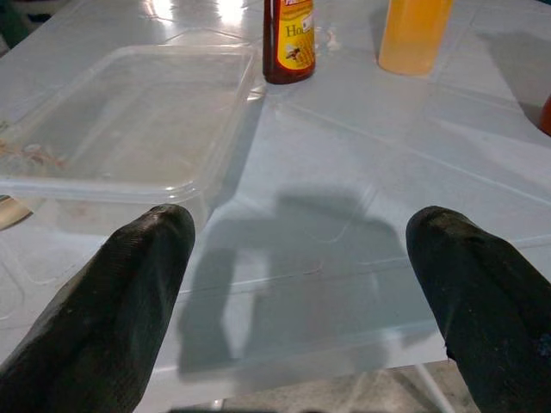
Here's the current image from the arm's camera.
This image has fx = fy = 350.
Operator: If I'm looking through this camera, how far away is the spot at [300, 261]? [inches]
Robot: ~7.1 inches.
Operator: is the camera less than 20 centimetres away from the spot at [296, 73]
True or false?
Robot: False.
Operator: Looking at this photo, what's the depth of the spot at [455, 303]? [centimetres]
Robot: ~7.9 centimetres.
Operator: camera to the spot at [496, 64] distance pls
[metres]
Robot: ~0.363 metres.
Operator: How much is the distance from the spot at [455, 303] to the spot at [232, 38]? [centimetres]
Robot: ~46.0 centimetres.
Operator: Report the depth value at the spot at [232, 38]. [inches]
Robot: ~18.0 inches.
